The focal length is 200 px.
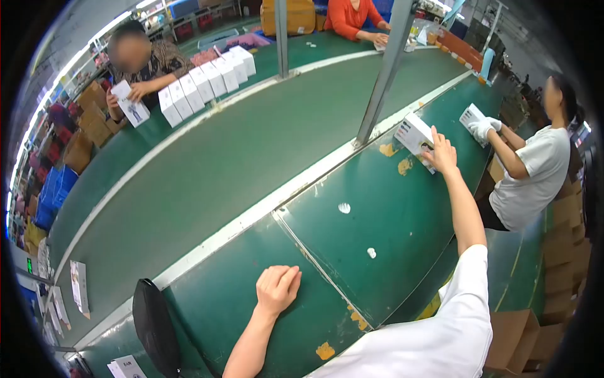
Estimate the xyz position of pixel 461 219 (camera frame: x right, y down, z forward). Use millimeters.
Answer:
(351, 57, 322)

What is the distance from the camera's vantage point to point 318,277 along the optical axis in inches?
16.90

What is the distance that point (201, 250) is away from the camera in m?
0.444

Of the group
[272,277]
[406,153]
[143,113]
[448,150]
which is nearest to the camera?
[272,277]

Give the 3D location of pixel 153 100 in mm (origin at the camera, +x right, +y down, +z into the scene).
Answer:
(-747, -467, 671)

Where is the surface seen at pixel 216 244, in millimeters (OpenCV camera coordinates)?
(-221, 129, 452)

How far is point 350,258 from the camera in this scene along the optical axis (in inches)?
17.75

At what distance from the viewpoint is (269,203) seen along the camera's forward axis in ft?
1.635

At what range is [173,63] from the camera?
641 millimetres

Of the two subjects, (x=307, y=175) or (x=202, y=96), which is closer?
(x=307, y=175)

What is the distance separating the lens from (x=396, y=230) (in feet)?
1.560

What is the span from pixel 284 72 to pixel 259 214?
0.590 meters

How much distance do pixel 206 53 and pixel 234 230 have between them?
2.223m

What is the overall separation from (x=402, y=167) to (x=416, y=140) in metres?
0.106

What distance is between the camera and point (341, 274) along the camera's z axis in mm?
434

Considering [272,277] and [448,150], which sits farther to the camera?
[448,150]

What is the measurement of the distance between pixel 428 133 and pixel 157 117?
3.623ft

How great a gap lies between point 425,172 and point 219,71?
0.841m

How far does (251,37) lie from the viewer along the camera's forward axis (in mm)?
1771

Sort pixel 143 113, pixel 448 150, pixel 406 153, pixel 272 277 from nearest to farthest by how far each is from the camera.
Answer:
pixel 272 277
pixel 448 150
pixel 406 153
pixel 143 113

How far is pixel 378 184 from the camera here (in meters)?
0.528

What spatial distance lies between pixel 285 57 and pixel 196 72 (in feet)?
1.277
